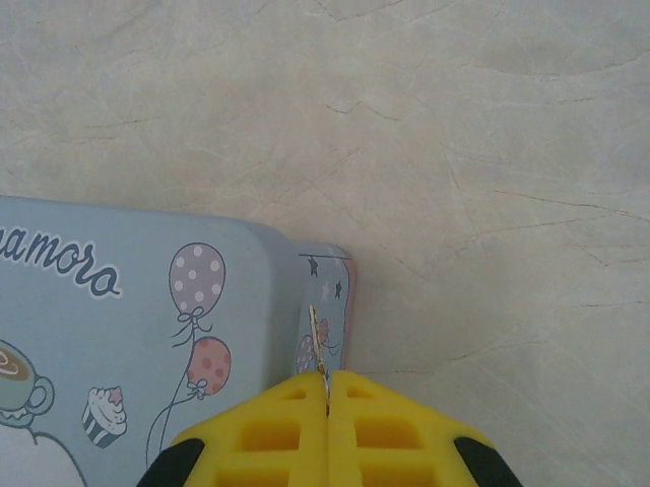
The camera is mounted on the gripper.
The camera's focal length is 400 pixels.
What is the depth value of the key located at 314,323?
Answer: Roughly 4.1 in
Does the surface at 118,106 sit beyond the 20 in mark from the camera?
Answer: Nope
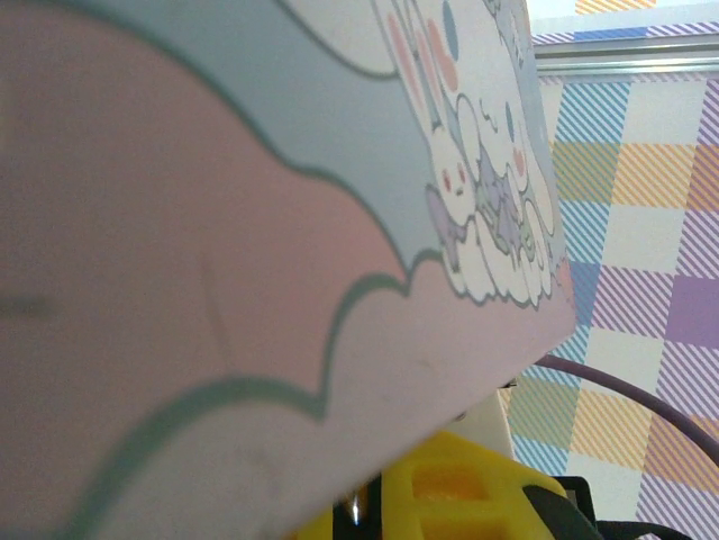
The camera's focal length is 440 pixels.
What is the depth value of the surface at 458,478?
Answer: Roughly 2.7 in
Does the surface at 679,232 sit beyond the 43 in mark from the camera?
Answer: Nope
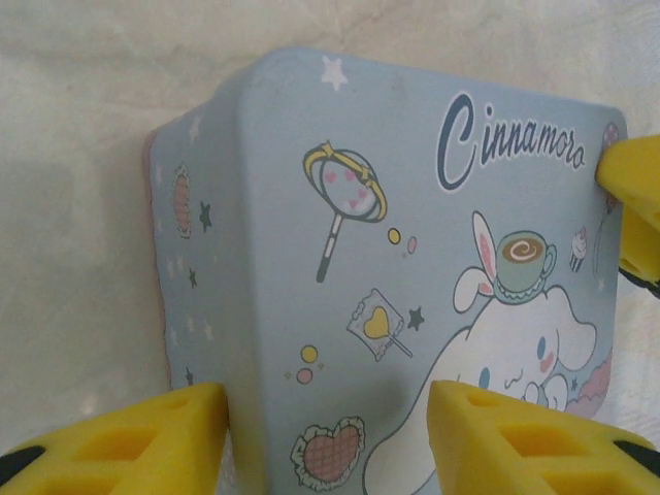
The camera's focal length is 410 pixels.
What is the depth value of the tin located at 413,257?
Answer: Roughly 3.6 in
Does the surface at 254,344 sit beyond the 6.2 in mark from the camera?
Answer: Nope
